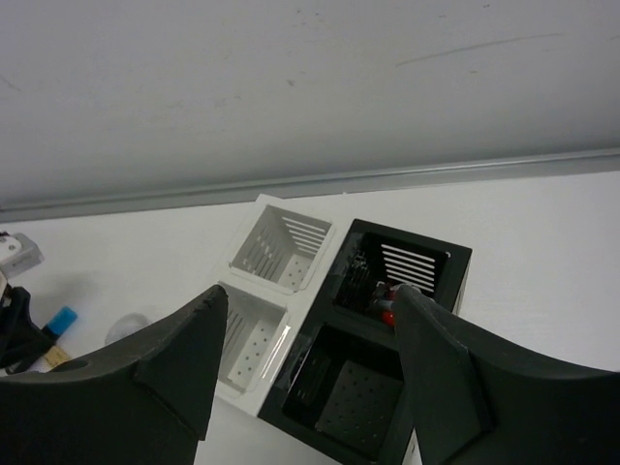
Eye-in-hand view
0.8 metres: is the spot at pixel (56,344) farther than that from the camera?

No

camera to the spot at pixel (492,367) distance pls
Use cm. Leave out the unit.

7.0

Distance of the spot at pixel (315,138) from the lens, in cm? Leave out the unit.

55.0

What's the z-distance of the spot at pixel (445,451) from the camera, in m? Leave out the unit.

0.092

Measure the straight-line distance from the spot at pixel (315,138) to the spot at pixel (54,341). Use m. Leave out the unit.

0.457

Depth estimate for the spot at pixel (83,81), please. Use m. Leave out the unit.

0.511

